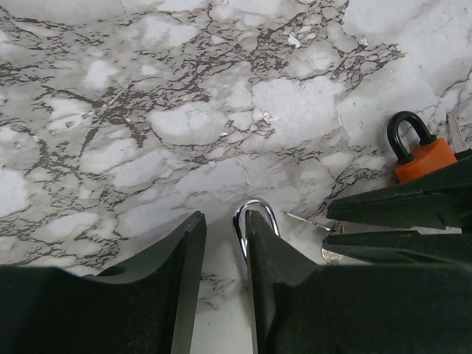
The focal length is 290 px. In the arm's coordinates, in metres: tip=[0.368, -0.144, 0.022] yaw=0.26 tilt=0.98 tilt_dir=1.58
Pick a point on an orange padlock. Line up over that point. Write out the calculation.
Orange padlock: at (422, 156)
Spot straight below the gripper: (220, 215)
Gap right in the image ≈ 0.134 m
Gap up in the image ≈ 0.036 m
Image right, in the arm's axes = (cos(yaw), sin(yaw)) = (cos(0.26), sin(0.26)) = (0.966, 0.257)
Image up, in the arm's axes = (-sin(yaw), cos(yaw)) = (-0.257, 0.966)
Move = gap right × image right + gap up × image up = 0.134 × (0.966, 0.257) + 0.036 × (-0.257, 0.966) = (0.120, 0.069) m
Target = tip + move = (0.368, -0.144) + (0.120, 0.069) = (0.488, -0.075) m
Length of the move = √(0.120² + 0.069²) = 0.138 m
Already lined up (within 0.02 m)? 0.138 ≥ 0.02, so no
